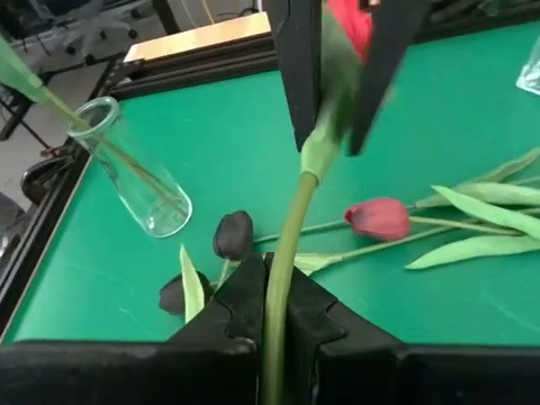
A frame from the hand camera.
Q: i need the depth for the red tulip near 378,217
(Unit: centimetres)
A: 28.4 cm
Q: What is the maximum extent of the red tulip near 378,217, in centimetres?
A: 4.8 cm
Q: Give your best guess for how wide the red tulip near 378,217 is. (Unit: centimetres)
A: 3.1 cm
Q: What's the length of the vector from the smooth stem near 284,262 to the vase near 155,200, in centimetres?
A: 28.4 cm
